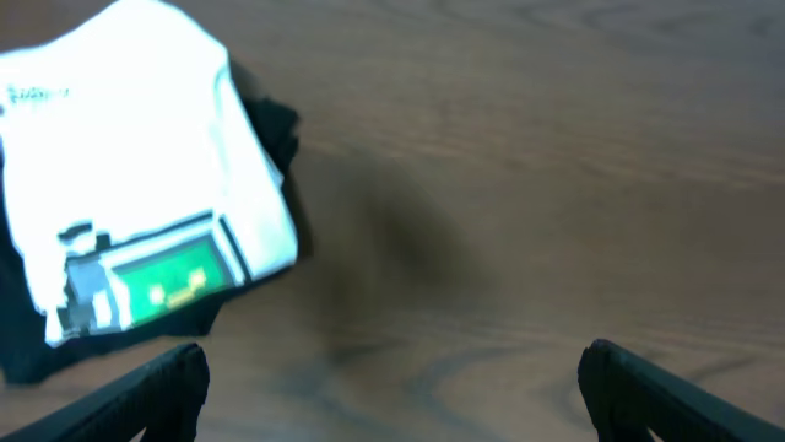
Operator: How far forward along the gripper's pointing direction does the dark garment at pixel (31, 360) sit relative to the gripper's fingertips in meters? Roughly is fine. Tell me briefly.
Robot: Around 0.14 meters to go.
Operator: Is the tool tip left of the dark garment at pixel (31, 360)? Answer yes or no.
Robot: No
